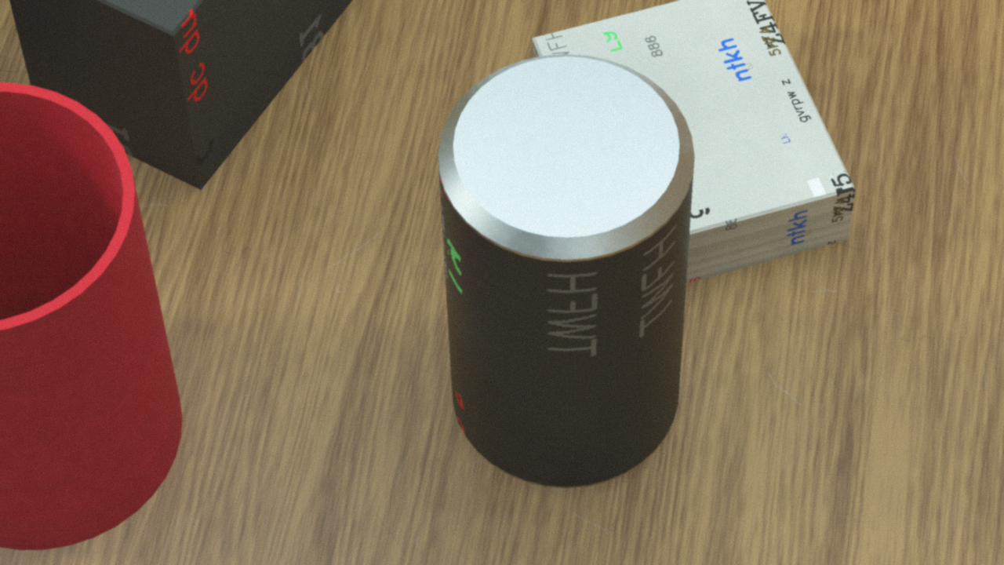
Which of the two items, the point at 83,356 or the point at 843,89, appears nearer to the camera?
the point at 83,356

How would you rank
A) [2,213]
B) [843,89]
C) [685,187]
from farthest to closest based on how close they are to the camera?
1. [843,89]
2. [2,213]
3. [685,187]

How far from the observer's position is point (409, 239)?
33.70 inches

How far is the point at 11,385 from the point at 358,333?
0.14 m

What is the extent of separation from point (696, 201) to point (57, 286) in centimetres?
18.9

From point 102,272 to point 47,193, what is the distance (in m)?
0.08

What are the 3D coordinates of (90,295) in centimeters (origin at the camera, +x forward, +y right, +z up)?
(71.6, -10.5, -0.3)

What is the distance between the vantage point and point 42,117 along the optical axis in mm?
755

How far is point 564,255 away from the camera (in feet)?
2.32

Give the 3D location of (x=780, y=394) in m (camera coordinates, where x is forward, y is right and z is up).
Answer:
(0.823, 0.081, -0.033)

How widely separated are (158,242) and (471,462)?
0.12 metres

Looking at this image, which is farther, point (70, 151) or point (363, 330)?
point (363, 330)

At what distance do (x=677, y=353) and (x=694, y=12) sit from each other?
136mm

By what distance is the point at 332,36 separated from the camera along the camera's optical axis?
90.1cm

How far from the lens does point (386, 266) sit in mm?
851

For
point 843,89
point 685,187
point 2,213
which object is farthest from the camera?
point 843,89

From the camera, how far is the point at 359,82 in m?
0.89

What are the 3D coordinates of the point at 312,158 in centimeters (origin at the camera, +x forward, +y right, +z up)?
(87.4, -5.9, 3.8)

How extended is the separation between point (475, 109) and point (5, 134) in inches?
5.22

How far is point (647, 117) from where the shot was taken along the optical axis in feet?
2.39

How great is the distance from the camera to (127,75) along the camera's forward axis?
837 millimetres

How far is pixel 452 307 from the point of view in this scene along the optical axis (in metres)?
0.76
